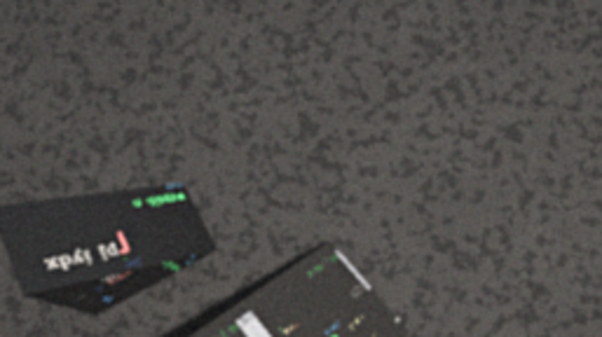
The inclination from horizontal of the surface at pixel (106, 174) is 0 degrees.
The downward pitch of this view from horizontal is 71 degrees.
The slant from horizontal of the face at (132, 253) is 49 degrees.
